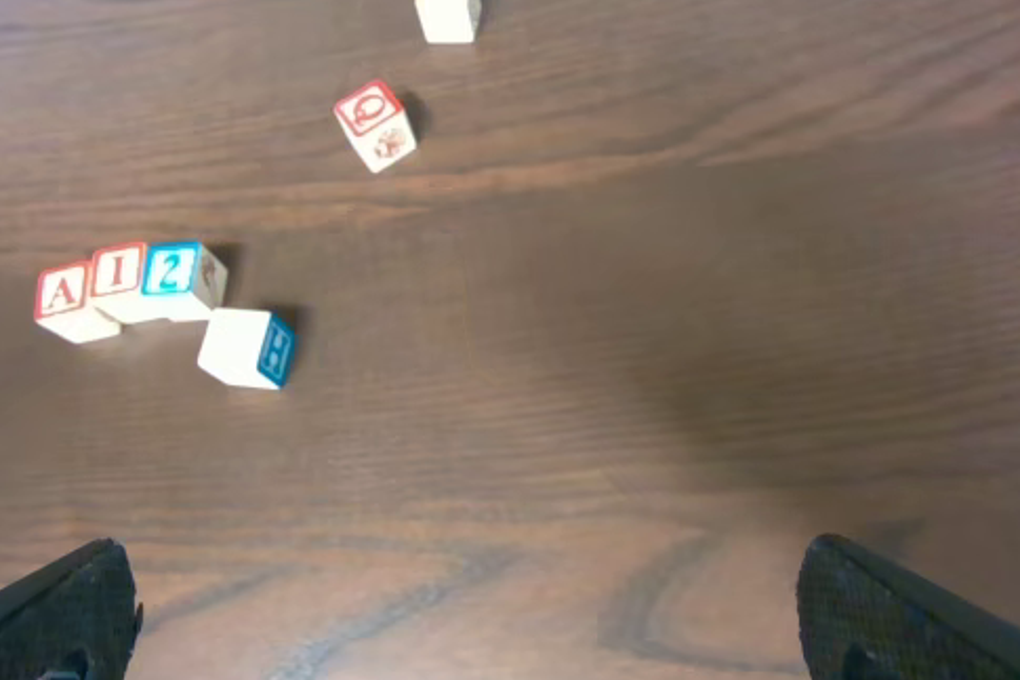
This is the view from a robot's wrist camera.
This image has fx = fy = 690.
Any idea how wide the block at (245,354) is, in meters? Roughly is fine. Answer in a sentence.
The block at (245,354) is roughly 0.04m across.
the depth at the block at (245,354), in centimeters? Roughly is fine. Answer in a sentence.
From where the picture was taken, the block at (245,354) is about 32cm away.
